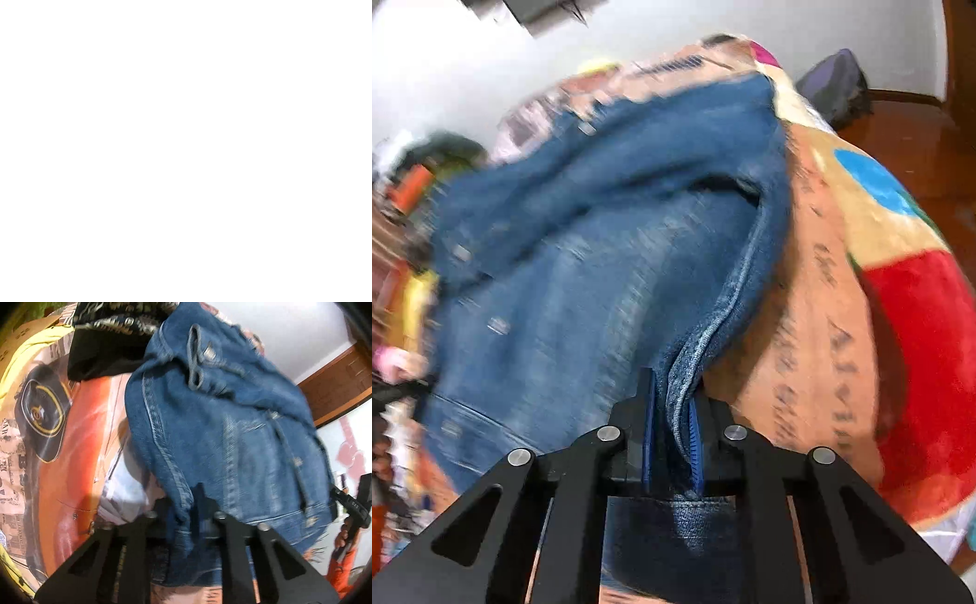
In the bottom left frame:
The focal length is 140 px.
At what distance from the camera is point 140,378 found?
0.127 meters

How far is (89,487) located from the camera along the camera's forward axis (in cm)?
13.2

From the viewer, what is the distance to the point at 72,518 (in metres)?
0.110

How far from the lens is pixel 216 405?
159 mm

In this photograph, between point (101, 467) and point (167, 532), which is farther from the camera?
point (101, 467)

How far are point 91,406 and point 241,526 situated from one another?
0.707ft

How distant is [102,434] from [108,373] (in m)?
0.109

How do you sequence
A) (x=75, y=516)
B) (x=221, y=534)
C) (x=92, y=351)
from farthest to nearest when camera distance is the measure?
(x=92, y=351), (x=75, y=516), (x=221, y=534)

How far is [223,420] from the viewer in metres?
0.152

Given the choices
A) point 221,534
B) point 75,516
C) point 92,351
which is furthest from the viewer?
point 92,351

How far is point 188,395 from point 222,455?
7.2 cm

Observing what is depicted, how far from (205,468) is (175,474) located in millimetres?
38

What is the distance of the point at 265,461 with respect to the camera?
0.158m

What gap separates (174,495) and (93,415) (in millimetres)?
155

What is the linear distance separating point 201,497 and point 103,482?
113 millimetres

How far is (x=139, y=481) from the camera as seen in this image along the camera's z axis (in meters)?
0.153

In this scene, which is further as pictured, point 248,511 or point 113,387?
point 113,387

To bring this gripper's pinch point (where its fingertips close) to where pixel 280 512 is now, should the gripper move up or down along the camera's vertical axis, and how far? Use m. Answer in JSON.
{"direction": "down", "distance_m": 0.037}

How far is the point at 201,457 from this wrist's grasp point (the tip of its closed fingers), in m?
0.033

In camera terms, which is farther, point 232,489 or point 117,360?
point 117,360

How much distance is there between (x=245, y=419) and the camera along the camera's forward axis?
174 mm

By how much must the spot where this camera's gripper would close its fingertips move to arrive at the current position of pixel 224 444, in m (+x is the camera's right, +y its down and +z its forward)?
(0.039, -0.043, 0.012)

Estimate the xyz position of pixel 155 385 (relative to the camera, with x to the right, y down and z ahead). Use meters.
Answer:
(-0.032, -0.069, 0.134)

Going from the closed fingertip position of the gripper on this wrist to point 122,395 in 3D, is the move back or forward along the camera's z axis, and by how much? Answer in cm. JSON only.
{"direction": "forward", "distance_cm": 4.8}

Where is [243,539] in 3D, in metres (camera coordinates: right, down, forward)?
(0.028, 0.043, 0.056)

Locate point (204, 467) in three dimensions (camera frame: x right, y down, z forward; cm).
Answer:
(1.7, 1.4, 13.1)

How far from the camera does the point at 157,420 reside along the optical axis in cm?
12.4
